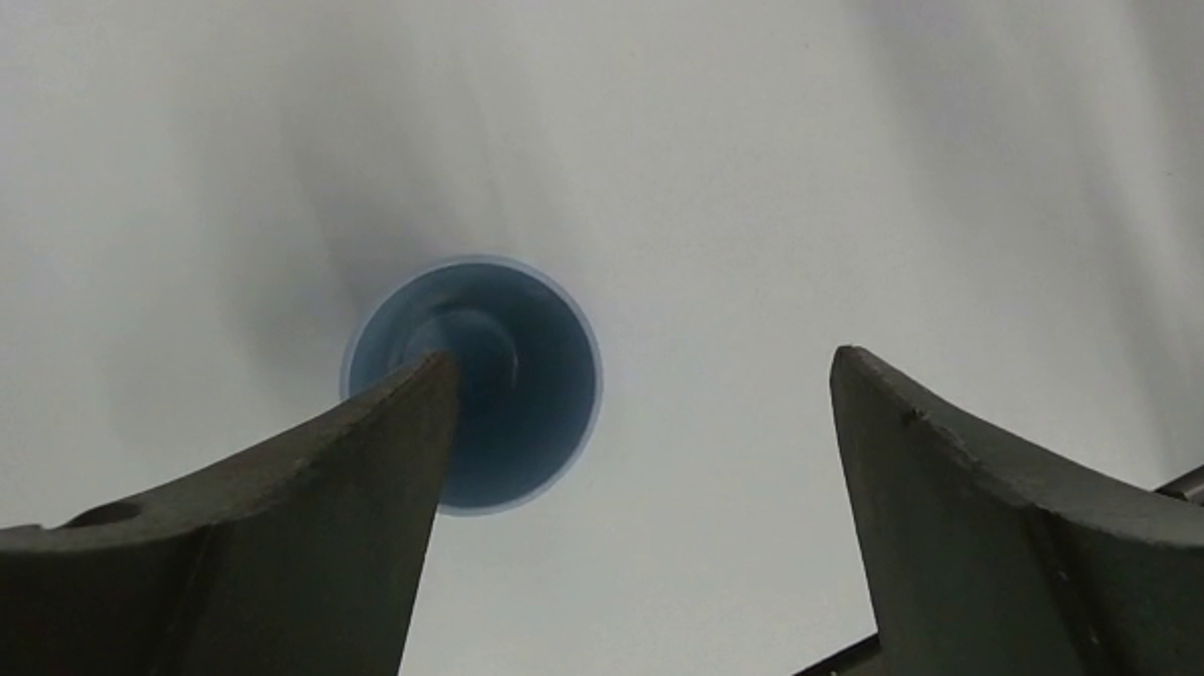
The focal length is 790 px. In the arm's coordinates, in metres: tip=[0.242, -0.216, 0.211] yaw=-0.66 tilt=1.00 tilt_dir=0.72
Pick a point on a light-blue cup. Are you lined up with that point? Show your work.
Light-blue cup: pixel (520, 343)
Spot straight below the gripper: (525, 358)
Error right in the picture ≈ -0.001 m
Error up in the picture ≈ 0.006 m
Picture right, in the arm's axes = (cos(yaw), sin(yaw)) = (cos(-0.66), sin(-0.66)) = (0.790, -0.613)
Picture up, in the arm's axes = (-sin(yaw), cos(yaw)) = (0.613, 0.790)
Move = error right × picture right + error up × picture up = -0.001 × (0.790, -0.613) + 0.006 × (0.613, 0.790) = (0.003, 0.005) m
New position = tip + move = (0.242, -0.216) + (0.003, 0.005) = (0.245, -0.211) m
Distance to move = √(0.003² + 0.005²) = 0.006 m
Lined up (within 0.02 m)? 0.006 < 0.02, so yes
